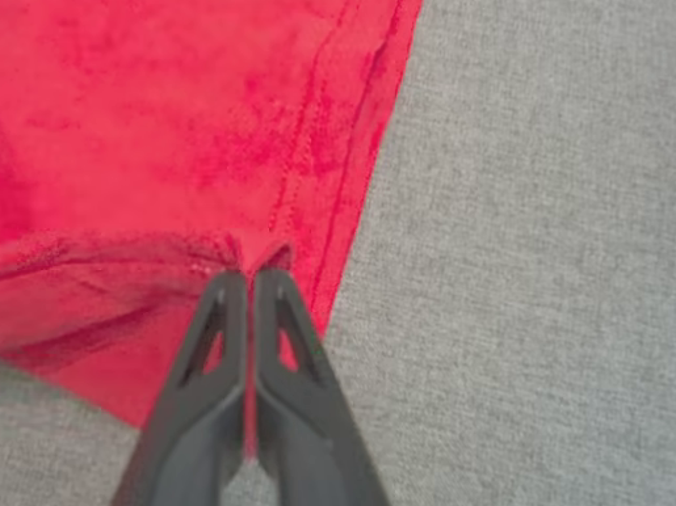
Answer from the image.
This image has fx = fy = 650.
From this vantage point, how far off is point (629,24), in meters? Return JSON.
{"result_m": 0.238}
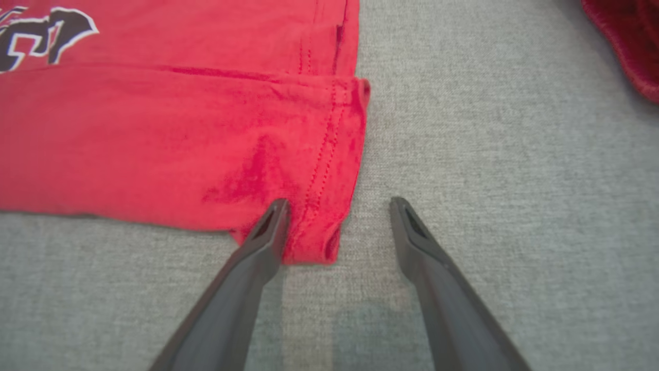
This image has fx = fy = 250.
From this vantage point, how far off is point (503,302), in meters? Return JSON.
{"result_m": 0.085}
